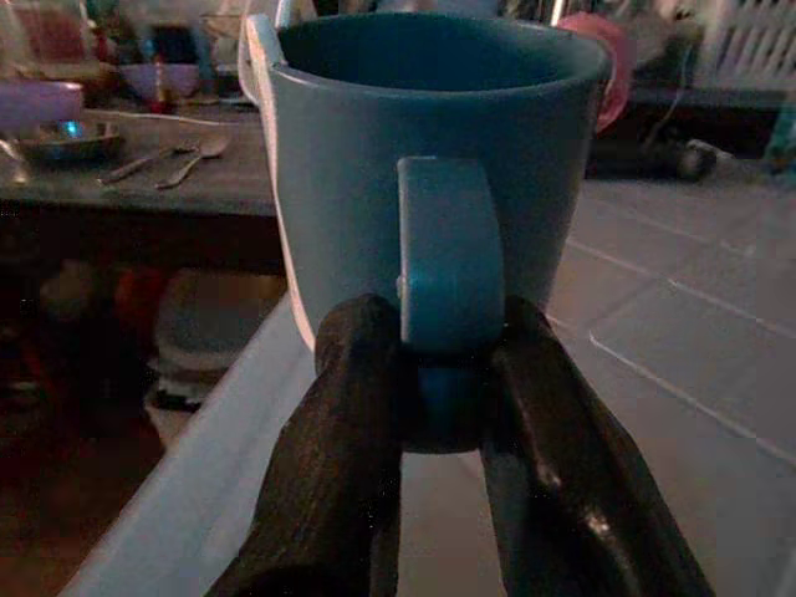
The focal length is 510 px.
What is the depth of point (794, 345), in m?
0.264
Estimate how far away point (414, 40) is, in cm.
15.4
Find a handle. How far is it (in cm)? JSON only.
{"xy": [452, 289], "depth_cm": 7.2}
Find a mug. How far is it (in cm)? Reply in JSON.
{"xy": [429, 136], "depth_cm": 8.4}
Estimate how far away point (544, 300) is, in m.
0.123
